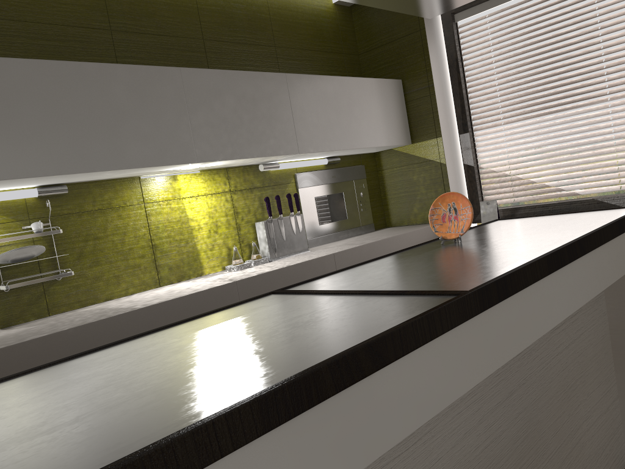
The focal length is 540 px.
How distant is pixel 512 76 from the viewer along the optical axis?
12.0 m

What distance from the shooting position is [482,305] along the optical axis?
3.89ft

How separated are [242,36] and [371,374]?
264cm

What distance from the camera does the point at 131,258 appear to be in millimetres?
2547

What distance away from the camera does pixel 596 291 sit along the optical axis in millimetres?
1696

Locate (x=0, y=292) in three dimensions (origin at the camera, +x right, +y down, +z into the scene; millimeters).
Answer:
(-1242, 229, 2153)

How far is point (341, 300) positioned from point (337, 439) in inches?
19.9

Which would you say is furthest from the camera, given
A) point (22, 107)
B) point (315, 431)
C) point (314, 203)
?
point (314, 203)

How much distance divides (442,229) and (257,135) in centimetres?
110

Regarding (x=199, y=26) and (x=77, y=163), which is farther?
(x=199, y=26)

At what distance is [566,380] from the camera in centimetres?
199

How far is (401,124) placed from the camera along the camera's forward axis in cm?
357

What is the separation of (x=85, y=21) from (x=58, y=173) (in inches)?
34.6

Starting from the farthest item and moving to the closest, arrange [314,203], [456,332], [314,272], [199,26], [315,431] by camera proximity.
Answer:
[314,203] → [199,26] → [314,272] → [456,332] → [315,431]

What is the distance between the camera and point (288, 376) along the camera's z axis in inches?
32.3

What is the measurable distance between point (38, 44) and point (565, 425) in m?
2.60

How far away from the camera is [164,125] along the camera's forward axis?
2.34 metres

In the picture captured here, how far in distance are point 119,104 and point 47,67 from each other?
29cm

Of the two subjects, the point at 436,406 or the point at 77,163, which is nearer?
the point at 436,406

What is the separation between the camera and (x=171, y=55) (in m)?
2.77

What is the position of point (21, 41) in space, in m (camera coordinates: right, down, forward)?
(-1.22, -0.81, 2.27)

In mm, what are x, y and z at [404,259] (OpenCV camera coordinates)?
(314, 86, 1836)

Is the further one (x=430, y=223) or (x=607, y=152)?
(x=607, y=152)
